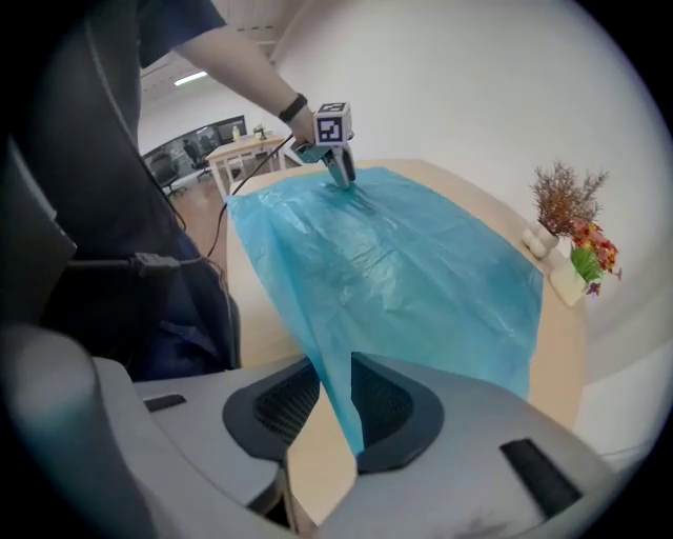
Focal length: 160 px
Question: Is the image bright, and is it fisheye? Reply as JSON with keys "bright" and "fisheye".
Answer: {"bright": true, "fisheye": true}

Question: Depth to the bag at pixel (400, 263), please. (Unit: millimeters) Return JSON.
Answer: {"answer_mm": 210}

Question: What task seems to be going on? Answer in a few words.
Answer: Handling a blue plastic bag

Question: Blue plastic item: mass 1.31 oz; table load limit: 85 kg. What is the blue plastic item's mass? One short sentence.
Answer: The blue plastic item has a mass of 1.31 oz.

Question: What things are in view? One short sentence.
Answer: In view are a blue plastic sheet or bag on a table, gripper jaws, a person holding another device with a marker cube, flowers, and office furniture in the background.

Question: From this vantage point, how far off is point (419, 275) (millimeters)? Return JSON.
Answer: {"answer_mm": 199}

Question: What's the distance from my viewpoint to point (261, 141) (millimeters)? Return JSON.
Answer: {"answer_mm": 1340}

Question: How far do you reckon the bag at pixel (400, 263) is from point (417, 306) (millimeters)? Return JSON.
Answer: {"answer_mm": 64}

